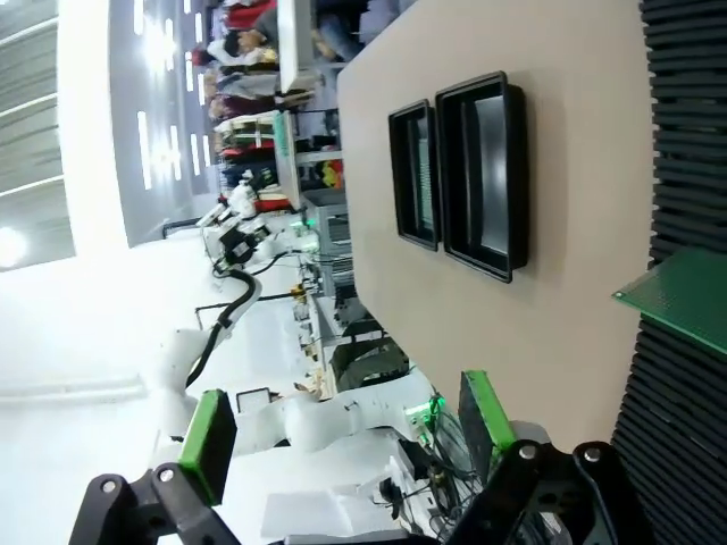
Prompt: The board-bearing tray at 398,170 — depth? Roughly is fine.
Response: 0.60 m

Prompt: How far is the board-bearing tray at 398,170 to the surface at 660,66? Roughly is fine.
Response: 0.45 m

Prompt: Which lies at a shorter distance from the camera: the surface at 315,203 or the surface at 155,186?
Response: the surface at 315,203

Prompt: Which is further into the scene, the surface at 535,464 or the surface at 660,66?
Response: the surface at 660,66

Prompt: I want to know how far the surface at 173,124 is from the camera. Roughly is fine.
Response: 5.81 m

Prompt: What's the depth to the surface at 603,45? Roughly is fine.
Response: 0.22 m

